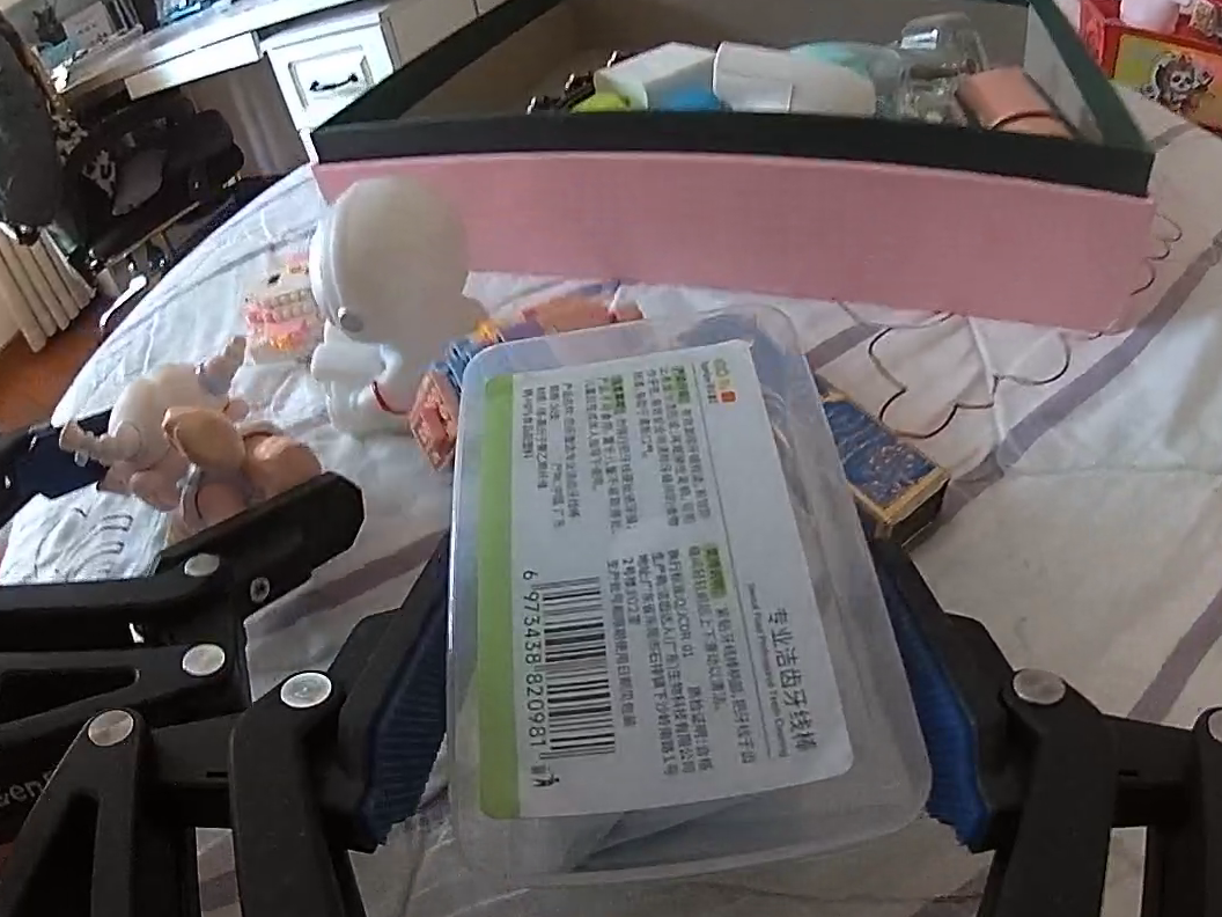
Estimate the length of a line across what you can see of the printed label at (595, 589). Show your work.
Actual span ~ 4.3 cm
Edges: (478, 607), (804, 558)
Apparent span = sqrt((804 - 478)**2 + (607 - 558)**2) = 330 px
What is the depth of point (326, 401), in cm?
18.5
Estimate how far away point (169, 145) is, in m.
1.416
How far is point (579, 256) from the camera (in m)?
0.228
